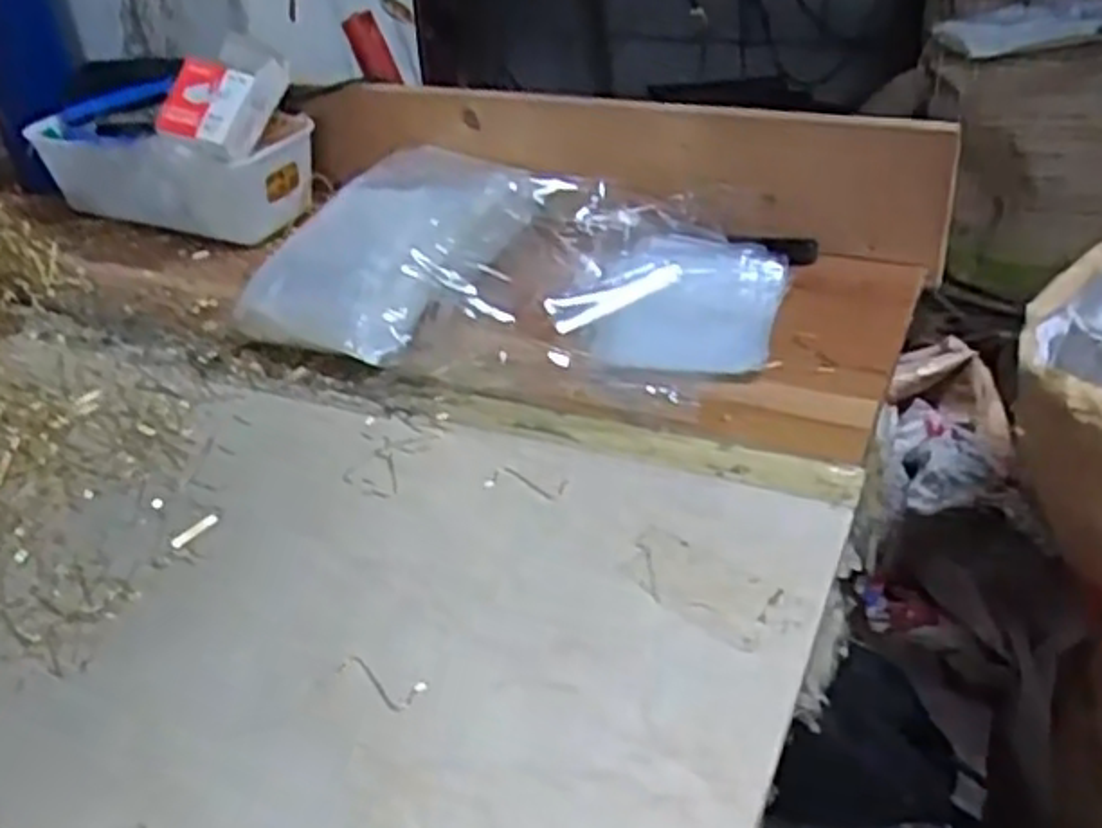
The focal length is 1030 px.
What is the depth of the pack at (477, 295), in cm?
59.5
